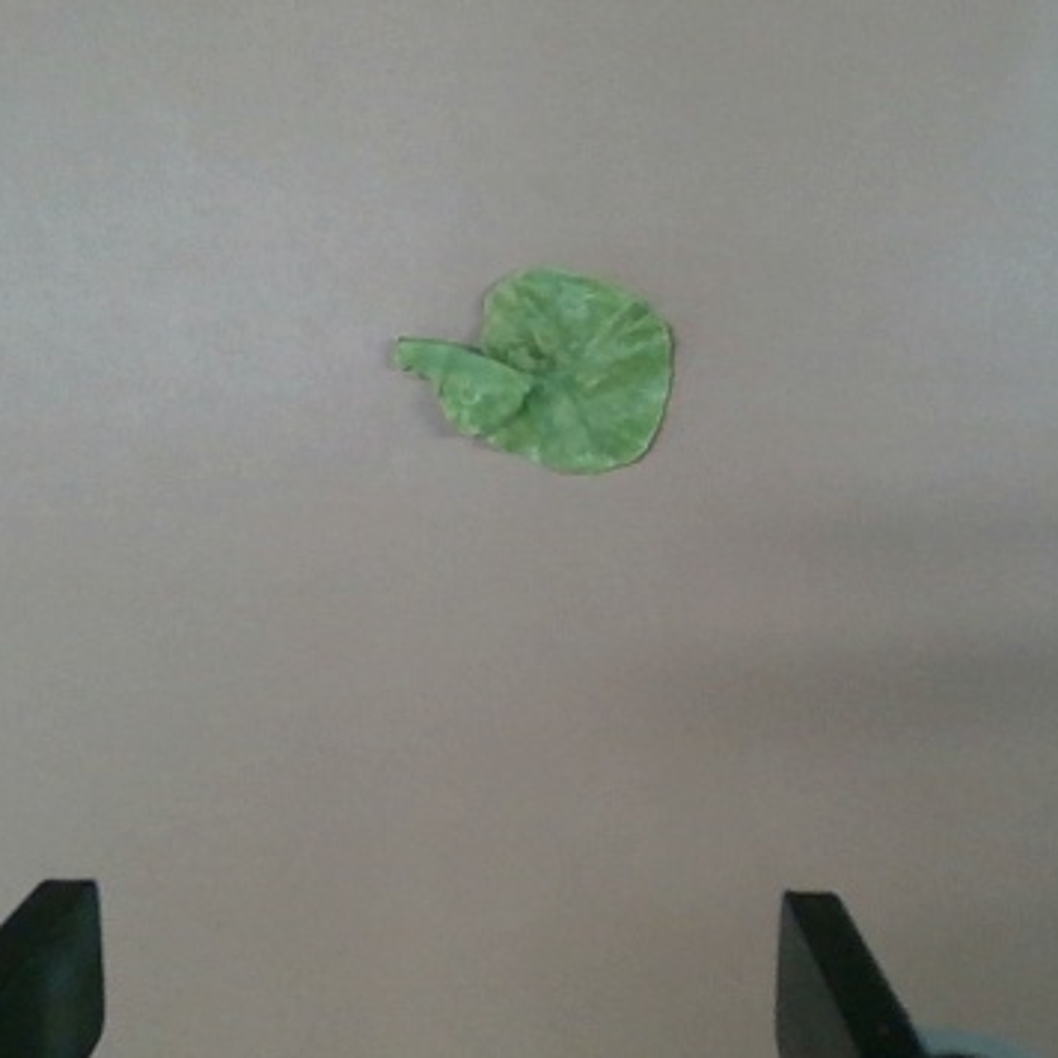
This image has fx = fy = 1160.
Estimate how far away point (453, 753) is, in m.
0.647
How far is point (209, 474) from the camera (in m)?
0.634
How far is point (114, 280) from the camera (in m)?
0.624
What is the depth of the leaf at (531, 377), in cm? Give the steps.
Physical size: about 9.8 cm
Edges: (505, 447), (572, 275)
Size in pixels = sqrt((572 - 505)^2 + (447 - 275)^2) = 185 px
Distance = focal length * physical size / size in pixels = 1160 * 9.8 / 185 = 61.4 cm
